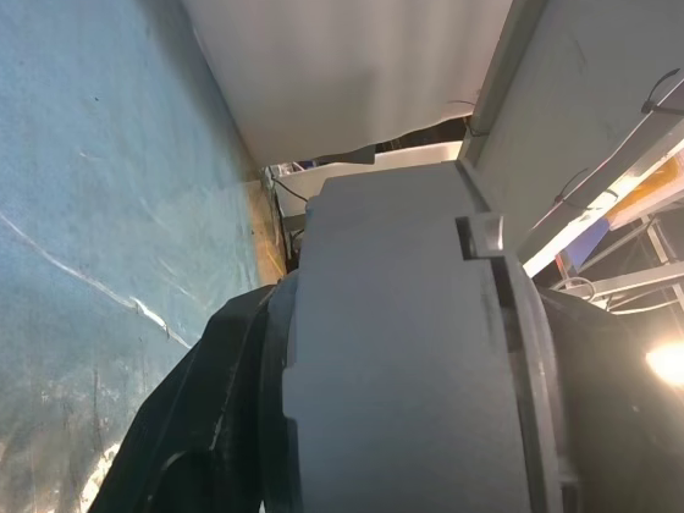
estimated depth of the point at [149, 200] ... 31 cm
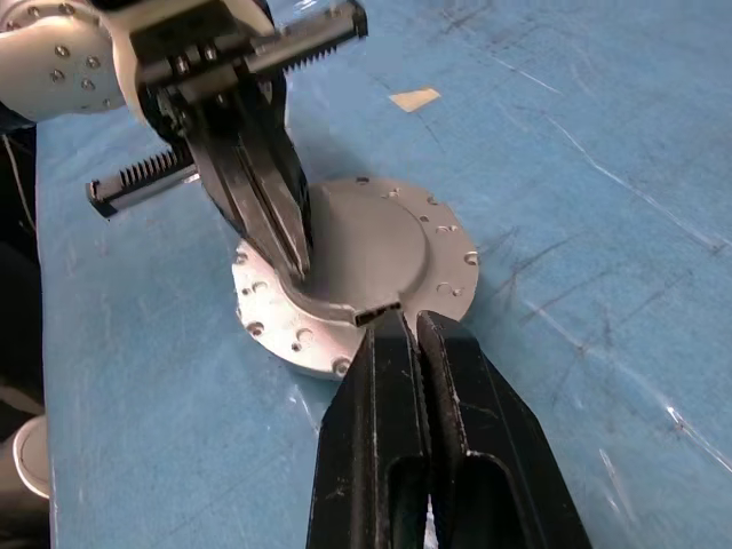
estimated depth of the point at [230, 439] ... 20 cm
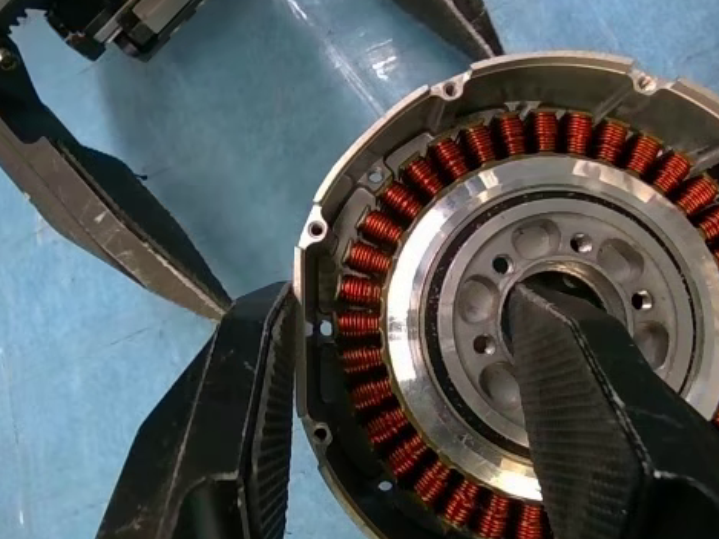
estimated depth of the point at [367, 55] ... 16 cm
